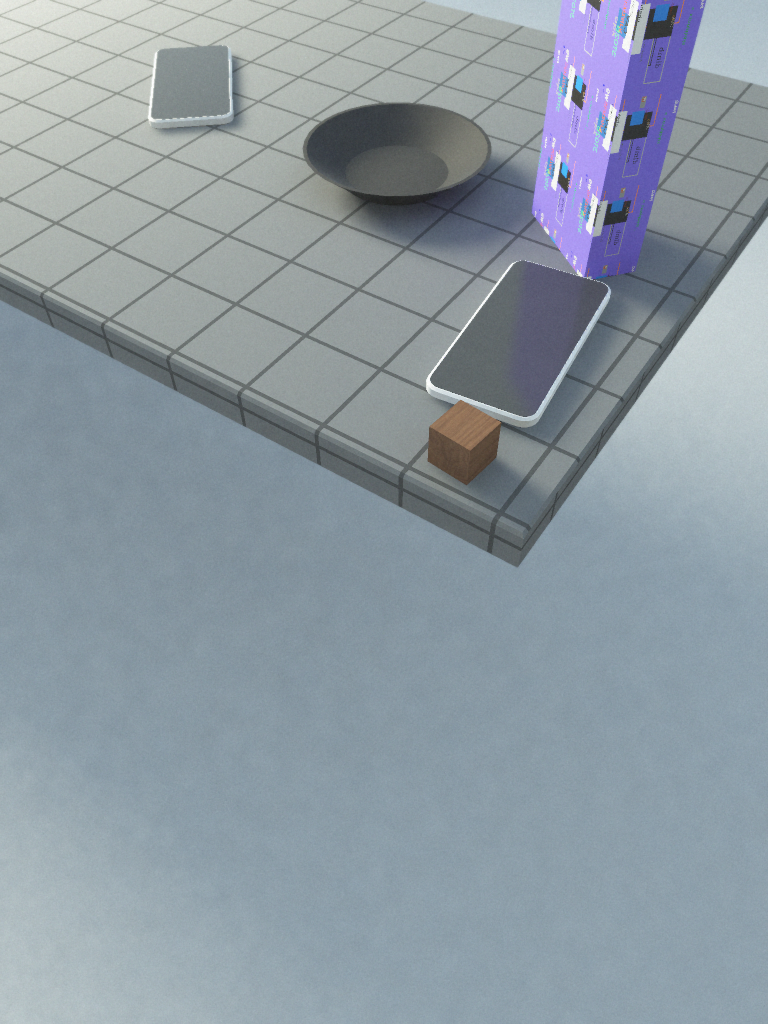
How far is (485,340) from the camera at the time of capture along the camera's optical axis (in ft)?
1.708

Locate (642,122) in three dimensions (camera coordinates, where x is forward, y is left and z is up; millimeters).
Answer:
(491, -152, 230)

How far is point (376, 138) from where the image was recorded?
2.248ft

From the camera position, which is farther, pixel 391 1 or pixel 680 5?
pixel 391 1

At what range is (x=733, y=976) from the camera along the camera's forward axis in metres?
0.892

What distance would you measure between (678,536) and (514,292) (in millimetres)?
822

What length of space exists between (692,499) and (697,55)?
1677 mm

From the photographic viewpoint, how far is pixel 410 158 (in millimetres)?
672

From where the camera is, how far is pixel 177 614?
3.889 feet

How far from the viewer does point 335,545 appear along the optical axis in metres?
1.261

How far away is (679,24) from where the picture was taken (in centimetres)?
45.3

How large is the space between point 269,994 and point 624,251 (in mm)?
810

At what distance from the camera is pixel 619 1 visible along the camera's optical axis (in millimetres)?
456

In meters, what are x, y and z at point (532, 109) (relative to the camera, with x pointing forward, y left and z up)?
(0.732, -0.130, 0.353)

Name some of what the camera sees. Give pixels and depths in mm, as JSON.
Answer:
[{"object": "plate", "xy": [397, 151], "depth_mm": 679}, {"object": "phone", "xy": [191, 87], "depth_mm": 746}]

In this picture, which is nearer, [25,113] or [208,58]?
[25,113]

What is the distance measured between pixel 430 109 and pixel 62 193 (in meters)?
0.302

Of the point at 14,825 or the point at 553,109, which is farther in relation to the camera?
the point at 14,825
